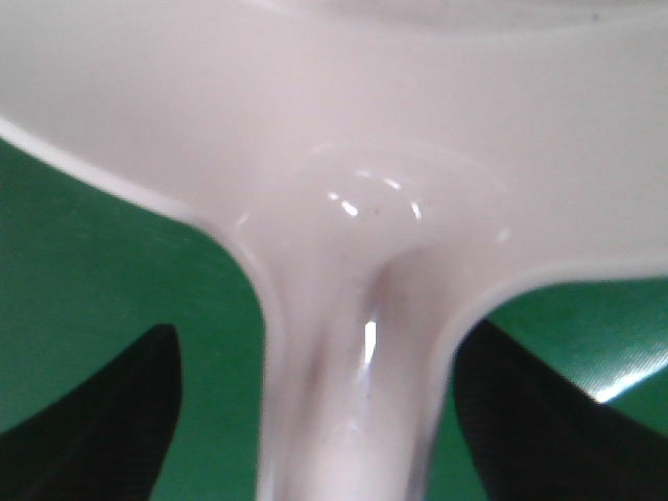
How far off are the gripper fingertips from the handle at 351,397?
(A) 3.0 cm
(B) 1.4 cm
B
